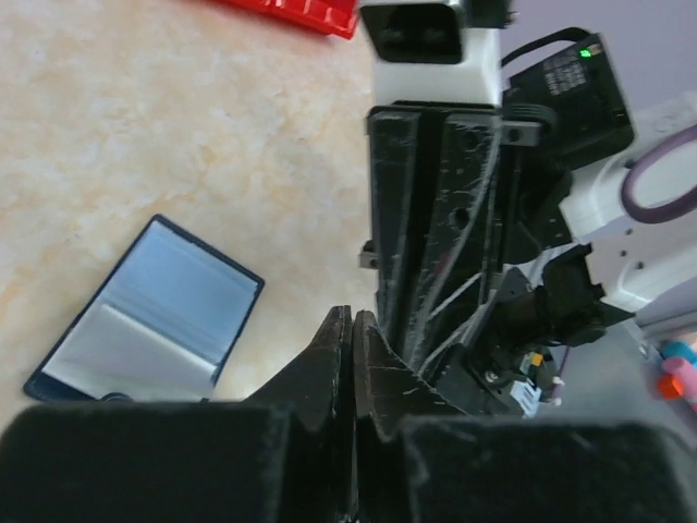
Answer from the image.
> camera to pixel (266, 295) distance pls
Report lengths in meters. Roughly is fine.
Somewhere near 0.40m.
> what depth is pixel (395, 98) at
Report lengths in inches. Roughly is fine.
It's about 9in away.
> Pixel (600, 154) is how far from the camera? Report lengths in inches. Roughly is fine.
About 11in from the camera.
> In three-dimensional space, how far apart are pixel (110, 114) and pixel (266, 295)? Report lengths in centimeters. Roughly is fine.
That's roughly 20cm.
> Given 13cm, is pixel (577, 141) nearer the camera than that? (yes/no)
no
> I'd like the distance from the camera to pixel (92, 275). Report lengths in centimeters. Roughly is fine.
Depth: 33cm.
